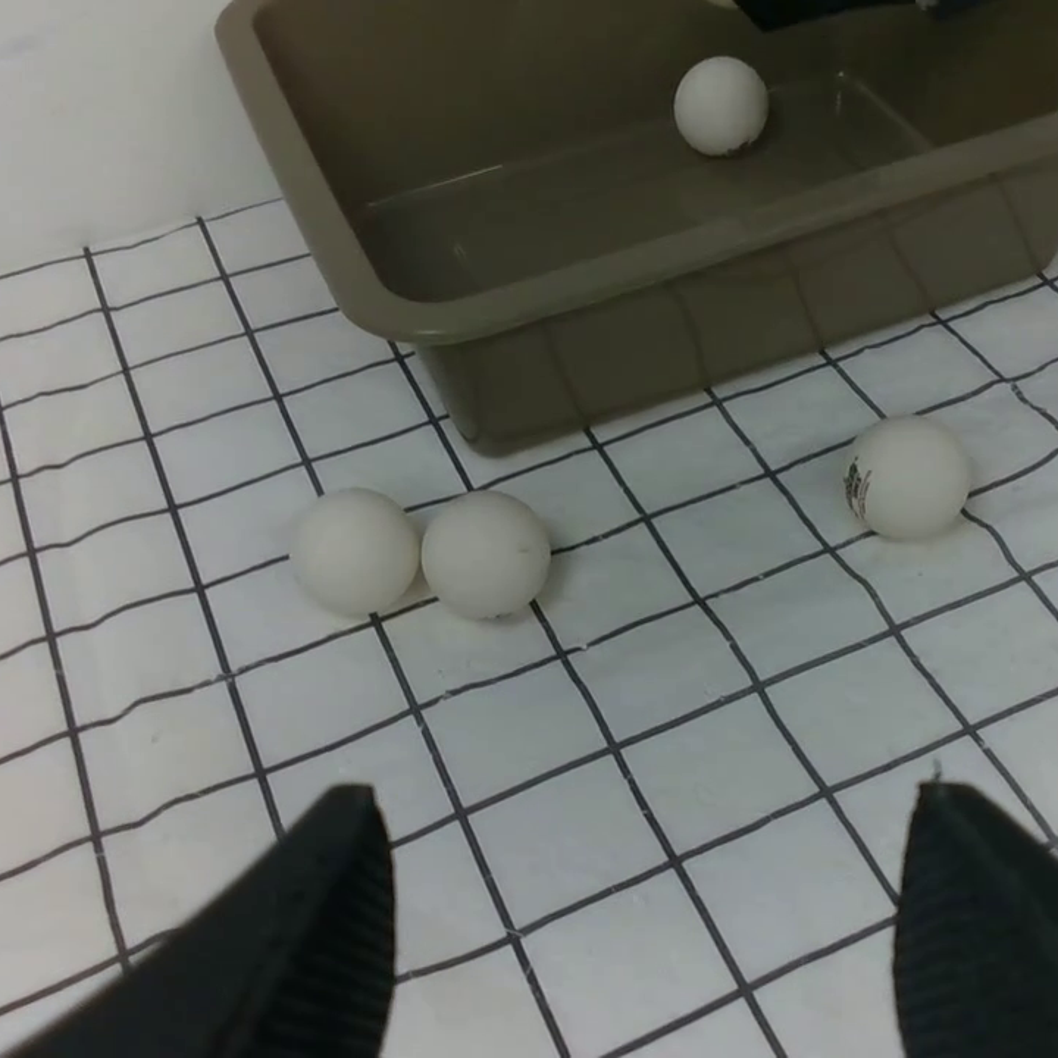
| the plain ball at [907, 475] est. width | 3.9 centimeters |
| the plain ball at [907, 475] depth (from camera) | 42.0 centimeters |
